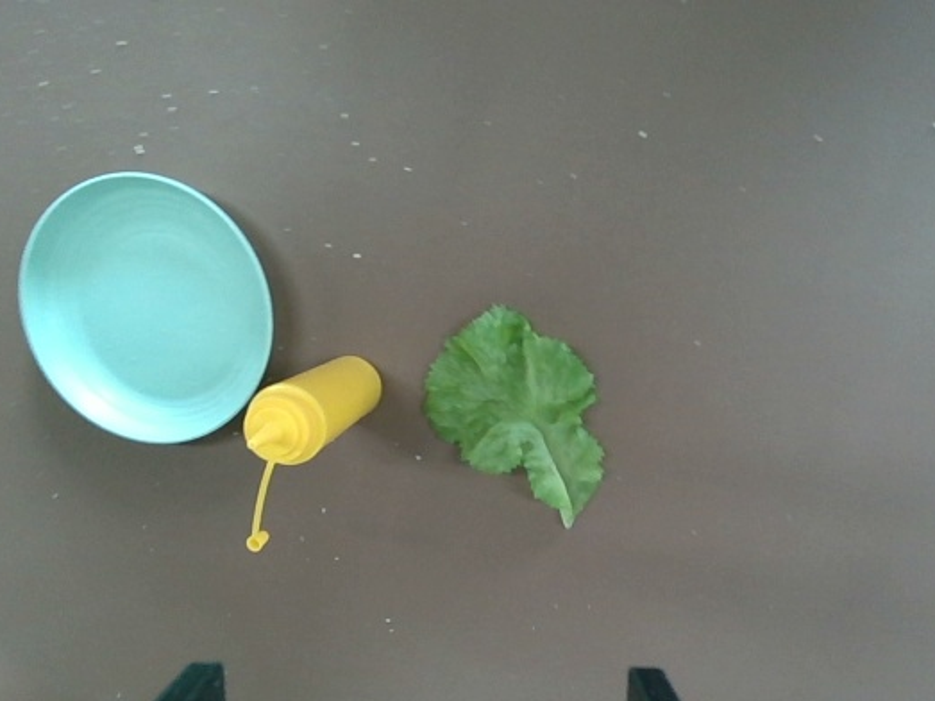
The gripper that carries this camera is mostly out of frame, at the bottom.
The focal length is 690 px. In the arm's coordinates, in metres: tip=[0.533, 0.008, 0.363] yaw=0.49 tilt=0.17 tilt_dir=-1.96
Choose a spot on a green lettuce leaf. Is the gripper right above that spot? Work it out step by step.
Green lettuce leaf: pixel (512, 392)
Going straight down, the gripper lands at: (521, 406)
Gap right in the picture ≈ -0.007 m
Gap up in the picture ≈ 0.010 m
Picture right, in the arm's axes = (cos(yaw), sin(yaw)) = (cos(0.49), sin(0.49)) = (0.882, 0.471)
Picture up, in the arm's axes = (-sin(yaw), cos(yaw)) = (-0.471, 0.882)
Move = gap right × picture right + gap up × picture up = -0.007 × (0.882, 0.471) + 0.010 × (-0.471, 0.882) = (-0.011, 0.006) m
New position = tip + move = (0.533, 0.008) + (-0.011, 0.006) = (0.522, 0.014) m
Length of the move = √((-0.011)² + 0.006²) = 0.013 m
Lined up (within 0.02 m)? 0.013 < 0.02, so yes
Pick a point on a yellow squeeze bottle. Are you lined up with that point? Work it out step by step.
Yellow squeeze bottle: pixel (297, 415)
Going straight down, the gripper lands at: (521, 406)
Gap right in the picture ≈ -0.116 m
Gap up in the picture ≈ 0.020 m
Picture right, in the arm's axes = (cos(yaw), sin(yaw)) = (cos(0.49), sin(0.49)) = (0.882, 0.471)
Picture up, in the arm's axes = (-sin(yaw), cos(yaw)) = (-0.471, 0.882)
Move = gap right × picture right + gap up × picture up = -0.116 × (0.882, 0.471) + 0.020 × (-0.471, 0.882) = (-0.112, -0.037) m
New position = tip + move = (0.533, 0.008) + (-0.112, -0.037) = (0.421, -0.029) m
Length of the move = √((-0.112)² + (-0.037)²) = 0.118 m
Lined up (within 0.02 m)? 0.118 ≥ 0.02, so no
